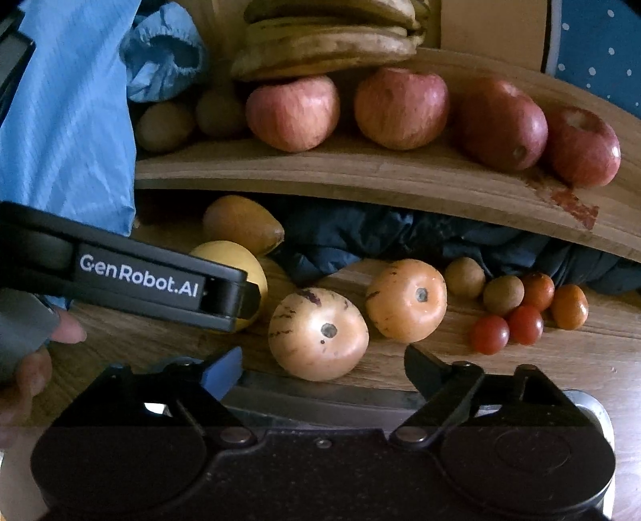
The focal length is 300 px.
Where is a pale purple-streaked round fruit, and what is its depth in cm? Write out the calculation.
Pixel: (319, 333)
Edges: (282, 300), (351, 370)
Size in pixels = sqrt((351 - 282)^2 + (370 - 300)^2) = 98 px
Physical size: about 5.1 cm
Depth = focal length * physical size / size in pixels = 300 * 5.1 / 98 = 15.6 cm
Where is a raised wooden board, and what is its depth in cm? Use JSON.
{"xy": [341, 176], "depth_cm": 18.0}
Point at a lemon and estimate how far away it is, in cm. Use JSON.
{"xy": [248, 261], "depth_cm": 17.5}
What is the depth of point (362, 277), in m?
0.21
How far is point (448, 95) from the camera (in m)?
0.16
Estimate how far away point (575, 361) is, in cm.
14.8
